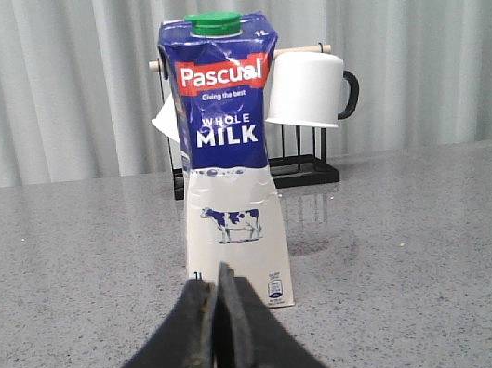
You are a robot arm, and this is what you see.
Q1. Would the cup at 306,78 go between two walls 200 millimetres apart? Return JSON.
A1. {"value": true}

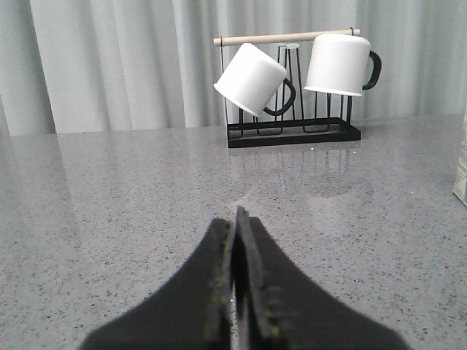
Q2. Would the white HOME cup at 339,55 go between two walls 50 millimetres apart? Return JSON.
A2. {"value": false}

